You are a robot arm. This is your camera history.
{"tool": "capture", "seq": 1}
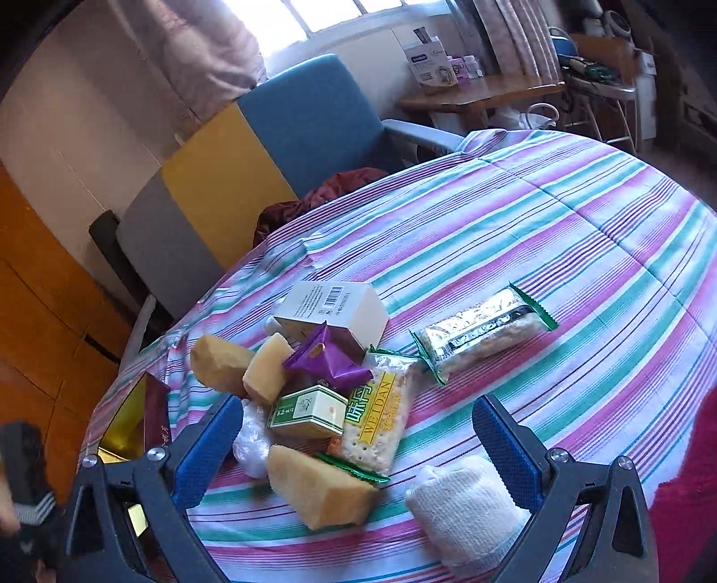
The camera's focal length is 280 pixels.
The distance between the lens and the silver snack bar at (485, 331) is 19.3 centimetres.
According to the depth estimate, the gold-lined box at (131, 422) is 36.9 centimetres from the camera.
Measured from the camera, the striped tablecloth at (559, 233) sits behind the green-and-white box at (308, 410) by 4.4 centimetres.
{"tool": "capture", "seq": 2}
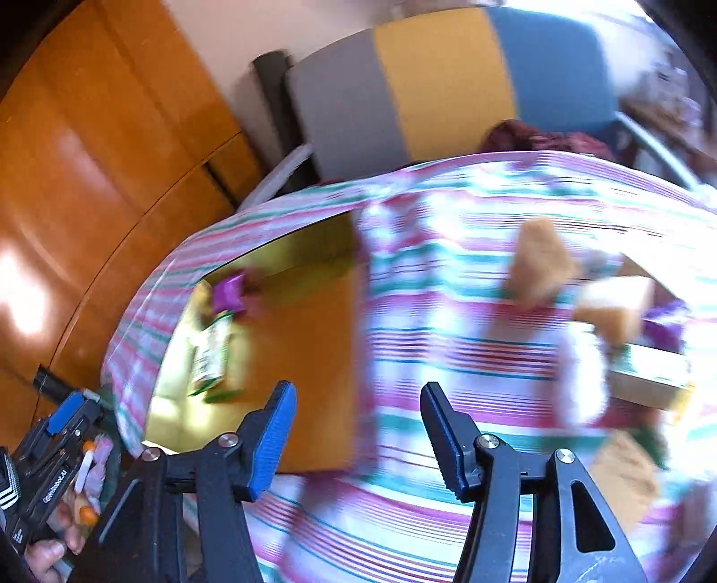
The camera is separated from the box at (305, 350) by 28.3 centimetres.
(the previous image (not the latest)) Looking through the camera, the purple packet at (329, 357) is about 21.4 centimetres away.
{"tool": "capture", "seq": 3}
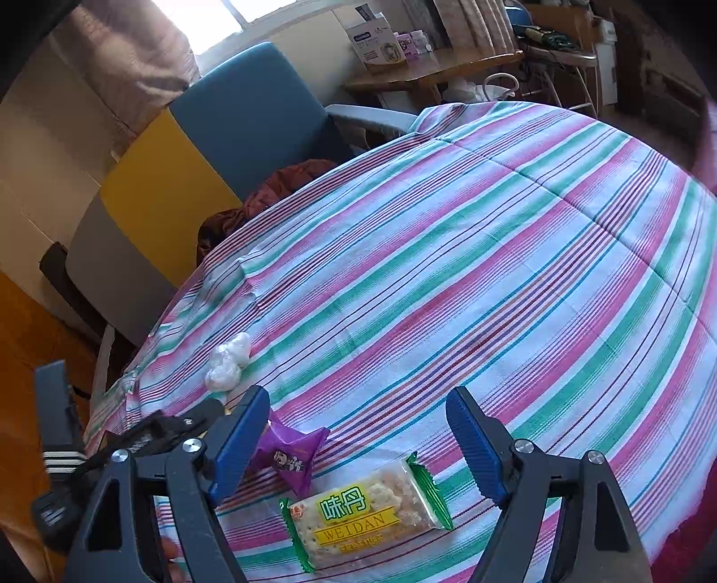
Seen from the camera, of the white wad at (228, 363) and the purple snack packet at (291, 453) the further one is the white wad.
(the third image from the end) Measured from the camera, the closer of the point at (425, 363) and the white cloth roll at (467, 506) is the white cloth roll at (467, 506).
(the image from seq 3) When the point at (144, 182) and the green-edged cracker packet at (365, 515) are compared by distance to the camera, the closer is the green-edged cracker packet at (365, 515).
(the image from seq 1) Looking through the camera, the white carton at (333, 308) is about 24.4 centimetres away.
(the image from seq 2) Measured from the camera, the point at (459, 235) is 29.1 centimetres away.
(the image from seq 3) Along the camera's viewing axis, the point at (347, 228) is 30.6 centimetres out.
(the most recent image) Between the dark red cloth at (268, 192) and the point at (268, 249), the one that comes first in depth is the point at (268, 249).
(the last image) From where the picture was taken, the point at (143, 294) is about 78.1 centimetres away.
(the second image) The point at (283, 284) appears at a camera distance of 36.6 centimetres.
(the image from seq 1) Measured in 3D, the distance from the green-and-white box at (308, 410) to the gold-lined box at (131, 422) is 46.3 centimetres.
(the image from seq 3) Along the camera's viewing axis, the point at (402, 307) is 22.2 centimetres out.
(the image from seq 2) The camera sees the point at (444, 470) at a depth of 7.5 centimetres.
